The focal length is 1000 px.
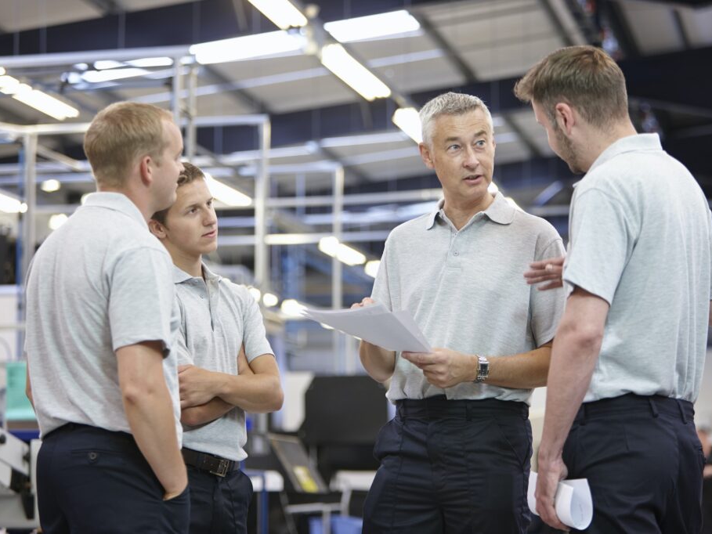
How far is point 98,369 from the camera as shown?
2.01 m

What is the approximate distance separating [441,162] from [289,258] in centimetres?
1589

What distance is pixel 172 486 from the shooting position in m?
2.01

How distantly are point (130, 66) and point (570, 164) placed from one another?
184 inches

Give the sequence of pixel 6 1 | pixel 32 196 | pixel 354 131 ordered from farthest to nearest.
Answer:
1. pixel 354 131
2. pixel 6 1
3. pixel 32 196

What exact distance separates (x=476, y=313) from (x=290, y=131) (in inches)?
450

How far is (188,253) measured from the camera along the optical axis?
270cm

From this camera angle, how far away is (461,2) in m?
9.89

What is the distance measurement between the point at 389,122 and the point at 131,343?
10666mm

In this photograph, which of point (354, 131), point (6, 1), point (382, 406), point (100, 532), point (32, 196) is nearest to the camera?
point (100, 532)

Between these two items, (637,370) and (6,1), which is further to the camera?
(6,1)

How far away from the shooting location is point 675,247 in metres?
2.06

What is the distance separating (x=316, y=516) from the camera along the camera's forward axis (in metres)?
7.40

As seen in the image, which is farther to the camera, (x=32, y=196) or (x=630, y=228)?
(x=32, y=196)

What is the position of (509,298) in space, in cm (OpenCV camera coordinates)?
(38, 8, 245)

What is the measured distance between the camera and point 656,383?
2.02m

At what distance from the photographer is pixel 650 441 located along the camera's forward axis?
1996mm

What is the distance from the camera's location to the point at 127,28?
9.69 metres

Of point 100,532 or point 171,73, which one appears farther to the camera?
point 171,73

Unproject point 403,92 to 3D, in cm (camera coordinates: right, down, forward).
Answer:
(64, -233, 1328)

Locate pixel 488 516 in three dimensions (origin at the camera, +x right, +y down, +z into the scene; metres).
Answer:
(0.30, 0.57, 2.29)

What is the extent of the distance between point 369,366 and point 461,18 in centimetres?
960

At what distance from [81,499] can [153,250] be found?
1.66 feet
